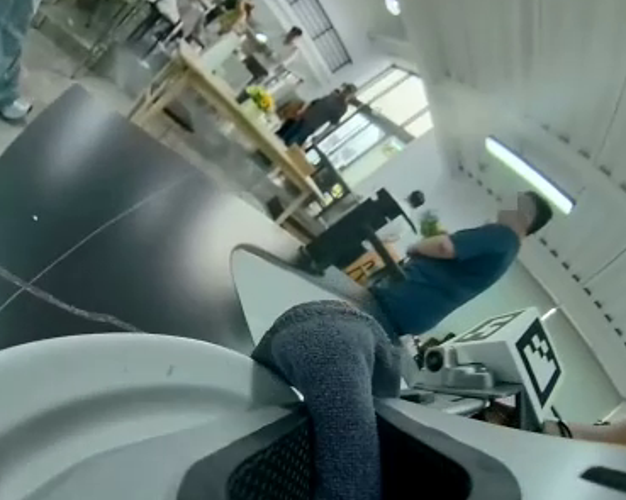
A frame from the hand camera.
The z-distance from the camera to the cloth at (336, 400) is 7.4 centimetres.
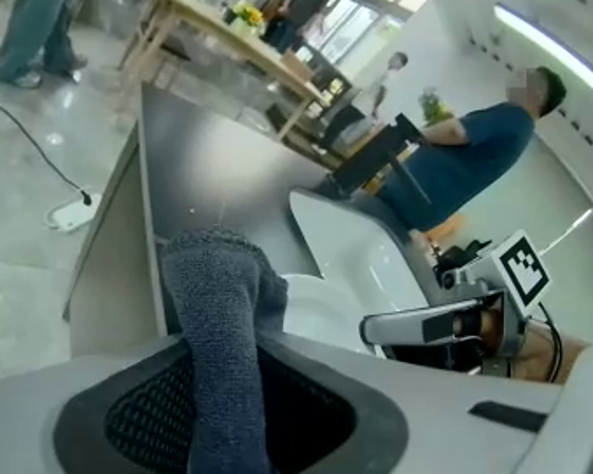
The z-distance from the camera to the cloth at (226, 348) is 7.9 centimetres.
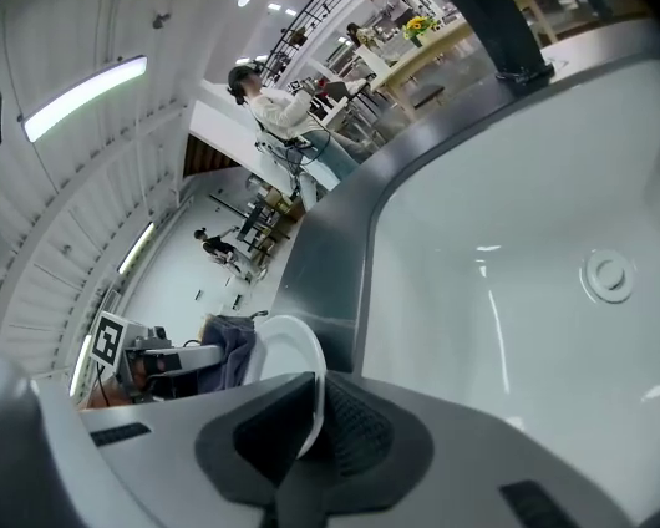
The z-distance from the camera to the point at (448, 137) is 15.2 centimetres.
